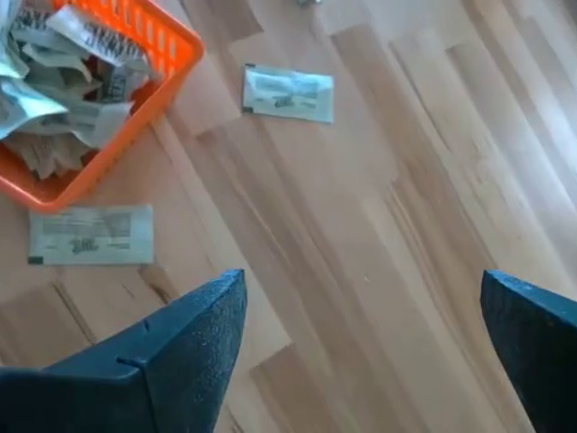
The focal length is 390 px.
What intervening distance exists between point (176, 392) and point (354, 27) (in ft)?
0.96

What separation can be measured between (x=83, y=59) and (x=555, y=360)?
0.24 metres

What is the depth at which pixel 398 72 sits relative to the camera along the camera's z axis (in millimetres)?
297

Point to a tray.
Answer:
(148, 118)

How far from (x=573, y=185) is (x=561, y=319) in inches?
12.64

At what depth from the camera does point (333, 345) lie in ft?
0.82

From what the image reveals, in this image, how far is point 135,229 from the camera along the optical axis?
23.8 cm

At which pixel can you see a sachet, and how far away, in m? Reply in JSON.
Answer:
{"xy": [90, 236], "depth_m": 0.233}

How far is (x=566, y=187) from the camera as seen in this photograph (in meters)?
0.32

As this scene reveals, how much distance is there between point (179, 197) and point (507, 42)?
12.14 inches

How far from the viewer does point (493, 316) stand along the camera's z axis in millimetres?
94

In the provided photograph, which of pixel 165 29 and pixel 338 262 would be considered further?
pixel 338 262

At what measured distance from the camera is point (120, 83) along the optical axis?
22.7 centimetres

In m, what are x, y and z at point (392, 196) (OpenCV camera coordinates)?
(0.076, -0.014, 0.278)

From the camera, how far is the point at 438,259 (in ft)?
0.91

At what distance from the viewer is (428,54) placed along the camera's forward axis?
1.005 feet

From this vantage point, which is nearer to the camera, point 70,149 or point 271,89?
point 70,149

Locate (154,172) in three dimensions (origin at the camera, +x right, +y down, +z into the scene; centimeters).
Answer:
(-8.0, -2.7, 24.7)

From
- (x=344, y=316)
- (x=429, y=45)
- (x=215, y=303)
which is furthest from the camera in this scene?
(x=429, y=45)
